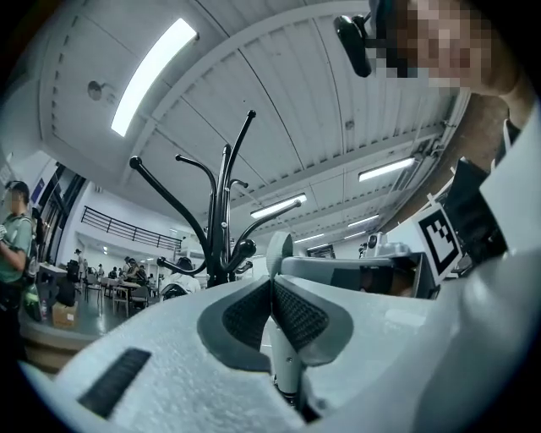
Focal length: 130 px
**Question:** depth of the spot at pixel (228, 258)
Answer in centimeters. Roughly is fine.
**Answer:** 22 cm.

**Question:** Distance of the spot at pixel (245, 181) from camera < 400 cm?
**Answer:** Yes.

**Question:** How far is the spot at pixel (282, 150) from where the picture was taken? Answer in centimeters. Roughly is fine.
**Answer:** 171 cm.

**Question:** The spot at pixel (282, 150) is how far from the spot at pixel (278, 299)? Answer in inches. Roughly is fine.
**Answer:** 75 in.

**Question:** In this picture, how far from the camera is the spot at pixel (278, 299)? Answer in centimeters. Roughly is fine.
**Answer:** 9 cm.

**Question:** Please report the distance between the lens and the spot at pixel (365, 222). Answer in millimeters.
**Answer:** 3989 mm.

